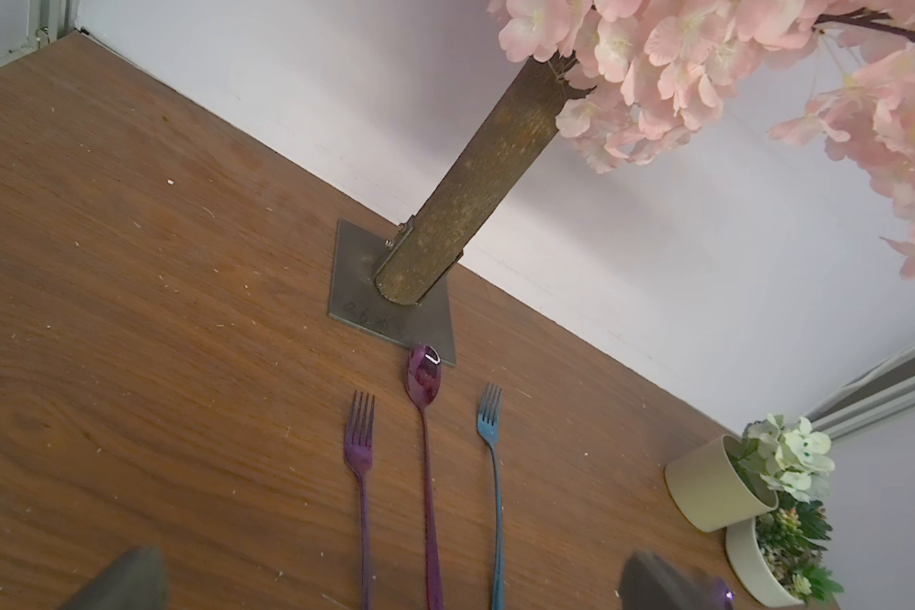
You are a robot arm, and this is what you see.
Which horizontal direction, as seen in the wrist camera image, should the fork near (361, 409) be moved so it's aligned with the gripper?
right
From the camera's perspective, does the hand sit right or left of the spoon near (426, 366)?
left
